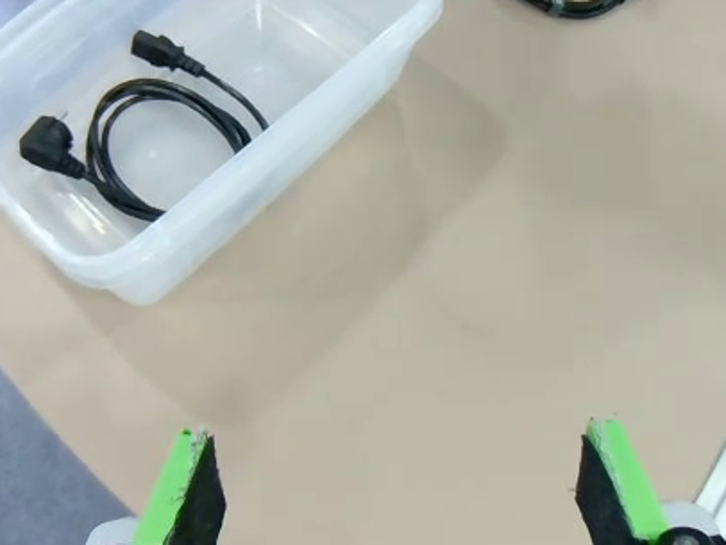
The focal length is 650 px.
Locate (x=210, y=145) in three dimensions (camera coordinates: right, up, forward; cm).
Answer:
(-11.8, 9.7, 48.1)

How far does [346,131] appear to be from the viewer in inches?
19.77

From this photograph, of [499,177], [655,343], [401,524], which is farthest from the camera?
[499,177]

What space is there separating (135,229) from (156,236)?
0.424 feet

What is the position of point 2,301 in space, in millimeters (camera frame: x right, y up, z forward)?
(-267, -21, 428)

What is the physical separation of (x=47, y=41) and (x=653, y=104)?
1.712ft

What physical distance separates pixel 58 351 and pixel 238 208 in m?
0.164

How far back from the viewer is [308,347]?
439mm

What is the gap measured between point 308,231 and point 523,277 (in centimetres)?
16.3

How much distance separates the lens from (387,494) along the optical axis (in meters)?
0.406

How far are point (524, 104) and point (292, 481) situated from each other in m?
0.361

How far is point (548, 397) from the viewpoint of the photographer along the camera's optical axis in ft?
1.444

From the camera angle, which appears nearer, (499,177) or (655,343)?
(655,343)

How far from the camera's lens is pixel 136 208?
428mm

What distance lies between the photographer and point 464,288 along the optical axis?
466 millimetres

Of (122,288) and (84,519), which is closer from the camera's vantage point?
(122,288)

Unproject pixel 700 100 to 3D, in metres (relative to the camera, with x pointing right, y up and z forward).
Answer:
(0.331, 0.171, 0.564)

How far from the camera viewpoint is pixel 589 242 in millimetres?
490

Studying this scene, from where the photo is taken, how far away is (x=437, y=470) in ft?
1.360

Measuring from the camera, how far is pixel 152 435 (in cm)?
40.6

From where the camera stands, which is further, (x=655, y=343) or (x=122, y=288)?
(x=655, y=343)

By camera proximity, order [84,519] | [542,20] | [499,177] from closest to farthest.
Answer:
[499,177]
[542,20]
[84,519]

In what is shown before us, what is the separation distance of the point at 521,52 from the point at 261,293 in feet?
1.062
